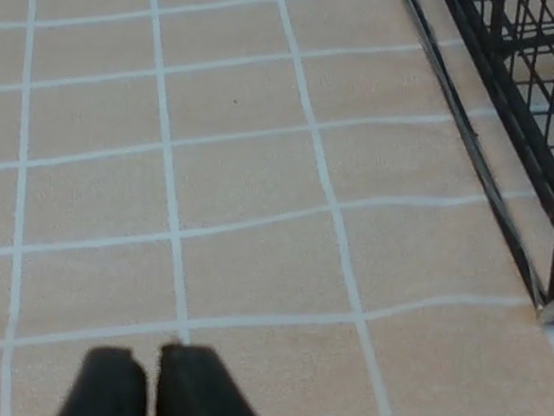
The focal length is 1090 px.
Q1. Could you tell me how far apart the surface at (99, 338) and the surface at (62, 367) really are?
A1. Roughly 0.013 metres.

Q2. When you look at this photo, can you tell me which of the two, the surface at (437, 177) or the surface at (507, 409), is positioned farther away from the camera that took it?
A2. the surface at (437, 177)

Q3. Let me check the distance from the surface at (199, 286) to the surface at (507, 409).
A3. The distance is about 0.087 metres.

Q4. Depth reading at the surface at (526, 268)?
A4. Roughly 0.313 metres.

